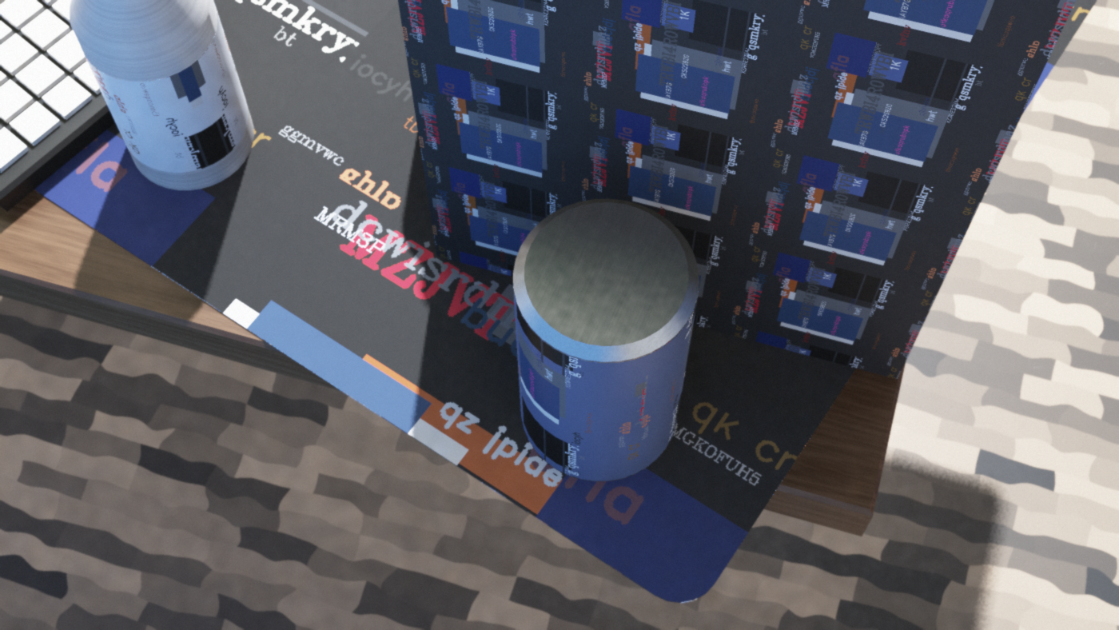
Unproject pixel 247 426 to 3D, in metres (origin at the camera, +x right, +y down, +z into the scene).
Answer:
(-0.292, 0.104, 1.391)

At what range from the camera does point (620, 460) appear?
593mm

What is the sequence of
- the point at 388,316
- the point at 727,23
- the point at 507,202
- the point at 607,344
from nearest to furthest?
the point at 727,23 → the point at 607,344 → the point at 507,202 → the point at 388,316

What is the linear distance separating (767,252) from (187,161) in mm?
264

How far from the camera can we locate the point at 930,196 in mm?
515

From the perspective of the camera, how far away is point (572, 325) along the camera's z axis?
51.3 cm

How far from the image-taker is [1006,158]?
1526 millimetres

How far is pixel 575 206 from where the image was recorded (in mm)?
536

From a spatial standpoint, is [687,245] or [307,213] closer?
[687,245]

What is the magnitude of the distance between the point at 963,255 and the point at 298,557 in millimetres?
707

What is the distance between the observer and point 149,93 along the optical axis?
61.6 cm

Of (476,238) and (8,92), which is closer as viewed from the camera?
(476,238)

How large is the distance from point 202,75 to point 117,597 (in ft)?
2.67

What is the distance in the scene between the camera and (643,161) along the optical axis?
1.802ft

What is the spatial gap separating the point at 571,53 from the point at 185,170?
23.8 cm

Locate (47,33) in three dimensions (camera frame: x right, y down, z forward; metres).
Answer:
(-0.242, -0.133, 0.703)

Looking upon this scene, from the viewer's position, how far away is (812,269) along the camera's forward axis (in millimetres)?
580
